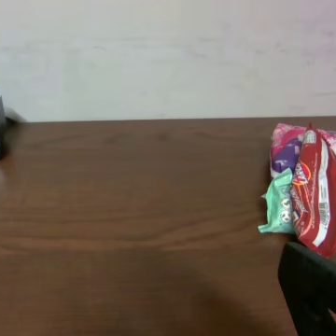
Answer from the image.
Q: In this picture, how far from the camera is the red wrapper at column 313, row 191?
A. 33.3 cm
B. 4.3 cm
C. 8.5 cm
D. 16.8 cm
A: A
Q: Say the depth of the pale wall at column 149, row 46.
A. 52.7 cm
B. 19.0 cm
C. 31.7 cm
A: A
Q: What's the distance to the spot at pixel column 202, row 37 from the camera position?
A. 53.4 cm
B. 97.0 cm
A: A
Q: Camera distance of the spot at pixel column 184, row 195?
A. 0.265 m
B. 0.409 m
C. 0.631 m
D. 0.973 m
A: B
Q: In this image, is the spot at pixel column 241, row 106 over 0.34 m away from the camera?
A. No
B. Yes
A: B
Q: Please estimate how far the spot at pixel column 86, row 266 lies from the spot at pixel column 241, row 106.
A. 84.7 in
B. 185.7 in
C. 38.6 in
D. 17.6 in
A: D
